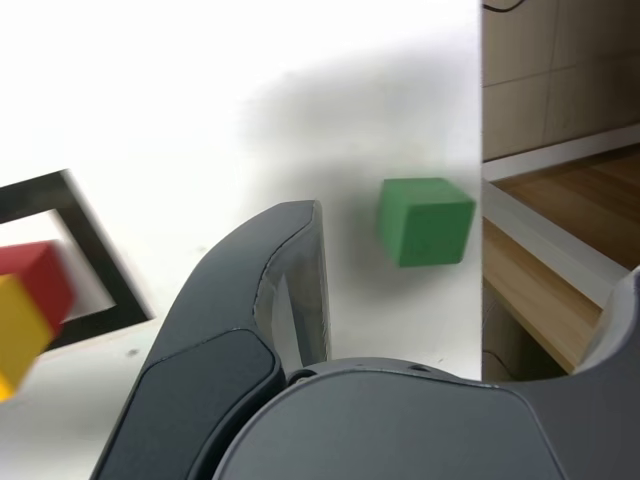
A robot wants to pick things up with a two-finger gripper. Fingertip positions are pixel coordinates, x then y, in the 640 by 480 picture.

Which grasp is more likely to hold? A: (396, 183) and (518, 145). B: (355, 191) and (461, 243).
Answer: B

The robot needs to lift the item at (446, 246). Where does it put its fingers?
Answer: [[378, 261], [466, 172]]

